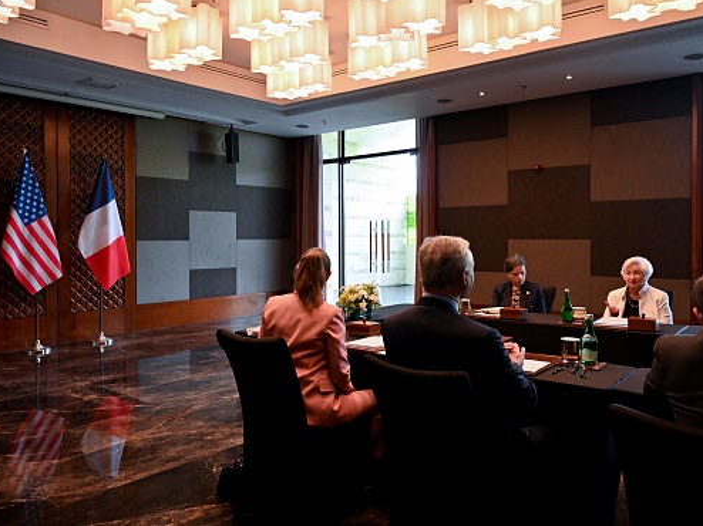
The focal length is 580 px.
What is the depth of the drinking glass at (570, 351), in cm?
284.8
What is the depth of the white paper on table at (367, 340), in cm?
328.1
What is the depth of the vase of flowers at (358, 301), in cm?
400.0
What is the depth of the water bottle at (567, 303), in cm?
403.1
